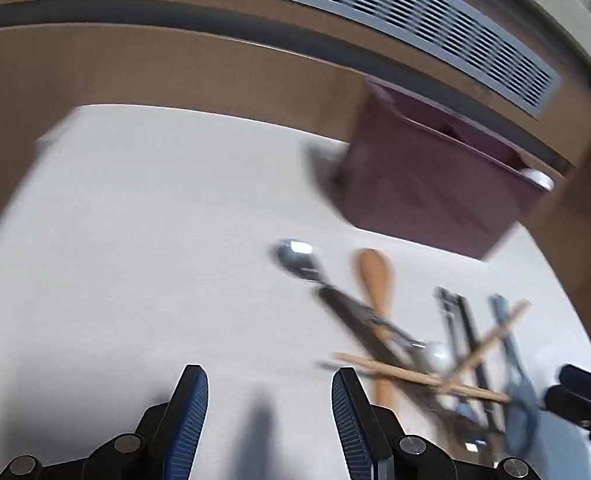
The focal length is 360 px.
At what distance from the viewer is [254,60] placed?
347 mm

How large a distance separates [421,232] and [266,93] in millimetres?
219

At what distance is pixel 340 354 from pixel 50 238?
0.193m

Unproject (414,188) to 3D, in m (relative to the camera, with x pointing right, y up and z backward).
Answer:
(0.095, 0.042, -0.277)

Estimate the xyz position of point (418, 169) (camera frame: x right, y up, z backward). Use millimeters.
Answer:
(95, 55, -265)

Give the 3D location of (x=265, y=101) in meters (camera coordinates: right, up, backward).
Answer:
(-0.031, 0.155, -0.381)

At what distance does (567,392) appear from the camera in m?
0.156

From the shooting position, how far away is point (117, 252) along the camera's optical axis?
0.659ft

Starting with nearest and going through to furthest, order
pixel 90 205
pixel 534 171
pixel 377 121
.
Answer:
pixel 90 205 < pixel 377 121 < pixel 534 171

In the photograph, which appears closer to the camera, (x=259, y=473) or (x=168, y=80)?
(x=259, y=473)

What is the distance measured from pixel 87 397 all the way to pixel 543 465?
11.84 inches

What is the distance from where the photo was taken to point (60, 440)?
11.4 cm

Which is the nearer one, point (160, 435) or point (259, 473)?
point (160, 435)

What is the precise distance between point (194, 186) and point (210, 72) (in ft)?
0.523

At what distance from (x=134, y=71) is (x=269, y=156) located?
0.583 feet

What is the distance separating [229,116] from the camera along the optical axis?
0.380 metres

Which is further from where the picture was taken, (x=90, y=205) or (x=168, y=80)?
(x=168, y=80)

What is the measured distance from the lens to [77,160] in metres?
0.250

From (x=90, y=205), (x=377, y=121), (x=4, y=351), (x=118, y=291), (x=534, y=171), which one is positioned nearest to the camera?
(x=4, y=351)

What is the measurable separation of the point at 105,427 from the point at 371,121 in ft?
0.835

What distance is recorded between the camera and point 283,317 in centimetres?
20.8

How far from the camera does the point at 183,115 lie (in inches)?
13.91

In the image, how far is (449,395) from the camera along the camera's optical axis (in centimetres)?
20.3
